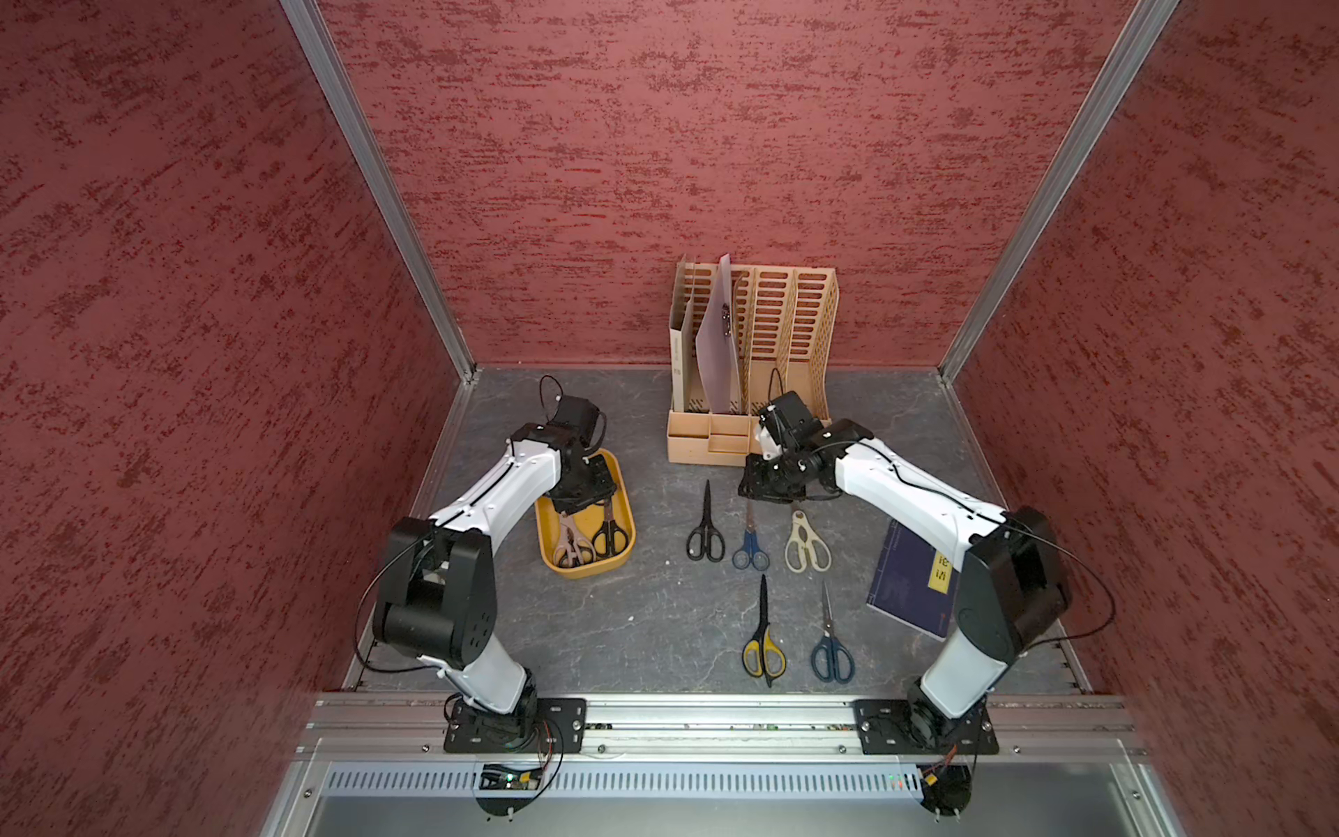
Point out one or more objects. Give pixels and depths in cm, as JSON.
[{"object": "dark blue handled scissors", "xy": [830, 659], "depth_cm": 81.4}, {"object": "cream handled kitchen scissors", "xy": [805, 545], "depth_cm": 93.3}, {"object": "blue handled small scissors", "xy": [751, 552], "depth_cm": 93.3}, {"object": "yellow black handled scissors", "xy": [762, 657], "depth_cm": 81.4}, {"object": "beige folder in organizer", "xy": [679, 383], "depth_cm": 96.2}, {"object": "beige plastic file organizer", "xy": [717, 385], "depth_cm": 107.0}]
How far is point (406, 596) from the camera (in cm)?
46.3
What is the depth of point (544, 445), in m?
0.64
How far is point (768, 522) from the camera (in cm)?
97.7
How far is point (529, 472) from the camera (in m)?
0.58
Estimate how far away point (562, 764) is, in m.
0.71
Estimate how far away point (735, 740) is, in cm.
74.5
